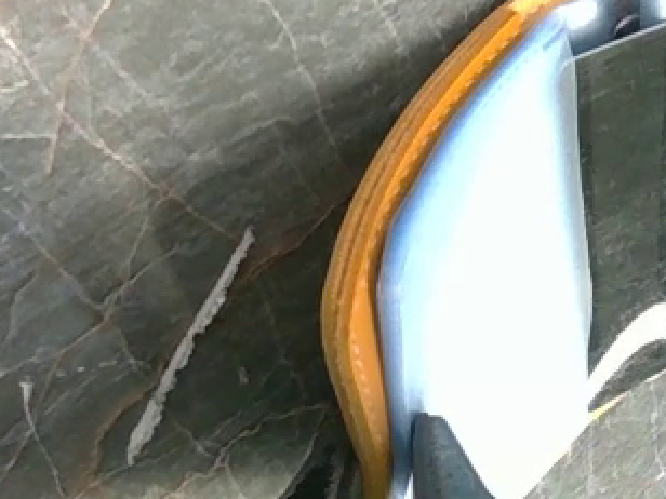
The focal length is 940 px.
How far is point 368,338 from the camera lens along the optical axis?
128 millimetres

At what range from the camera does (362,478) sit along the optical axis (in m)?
0.126

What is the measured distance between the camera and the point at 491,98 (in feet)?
0.420

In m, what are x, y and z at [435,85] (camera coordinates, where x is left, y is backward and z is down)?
(-0.014, -0.125, -0.022)

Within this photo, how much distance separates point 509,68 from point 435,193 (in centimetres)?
2.0

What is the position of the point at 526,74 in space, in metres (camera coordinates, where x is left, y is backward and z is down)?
(-0.027, -0.131, -0.024)

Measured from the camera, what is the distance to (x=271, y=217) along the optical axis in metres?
0.121

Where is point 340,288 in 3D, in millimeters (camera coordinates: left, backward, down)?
(-1, -124, 5)

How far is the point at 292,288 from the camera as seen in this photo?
12.9 cm

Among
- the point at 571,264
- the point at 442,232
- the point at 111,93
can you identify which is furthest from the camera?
the point at 571,264

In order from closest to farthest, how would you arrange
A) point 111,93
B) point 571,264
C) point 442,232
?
point 111,93 → point 442,232 → point 571,264

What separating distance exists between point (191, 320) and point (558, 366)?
0.266 feet

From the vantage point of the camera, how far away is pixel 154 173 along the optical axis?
0.355ft

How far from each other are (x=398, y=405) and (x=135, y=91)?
60mm

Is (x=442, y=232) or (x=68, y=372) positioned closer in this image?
(x=68, y=372)

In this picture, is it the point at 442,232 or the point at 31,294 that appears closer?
the point at 31,294

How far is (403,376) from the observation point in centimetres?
13.5

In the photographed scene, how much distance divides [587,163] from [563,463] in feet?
0.272

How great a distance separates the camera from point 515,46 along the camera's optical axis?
12.9cm

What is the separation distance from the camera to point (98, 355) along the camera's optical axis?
0.113 metres

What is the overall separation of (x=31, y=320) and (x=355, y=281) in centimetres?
4.0

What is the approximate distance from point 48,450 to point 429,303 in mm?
56
